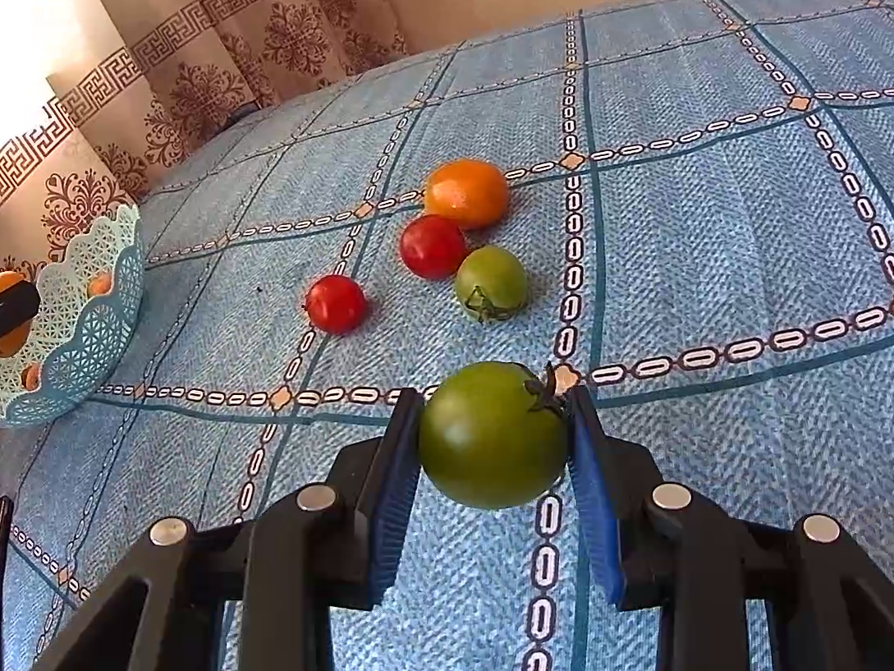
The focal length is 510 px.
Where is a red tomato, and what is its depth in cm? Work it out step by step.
Location: (432, 244)
Edges: (414, 272), (449, 220)
Size in pixels = sqrt((449 - 414)**2 + (272 - 220)**2) = 63 px
True size ~ 2.8 cm
Distance = focal length * true size / size in pixels = 510 * 2.8 / 63 = 22.7 cm
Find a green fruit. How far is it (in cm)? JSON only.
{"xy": [491, 440], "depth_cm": 10.0}
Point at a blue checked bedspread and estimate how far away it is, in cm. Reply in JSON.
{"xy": [833, 266], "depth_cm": 15.6}
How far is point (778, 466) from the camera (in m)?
0.120
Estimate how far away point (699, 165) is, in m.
0.222
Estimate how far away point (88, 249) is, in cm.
34.8
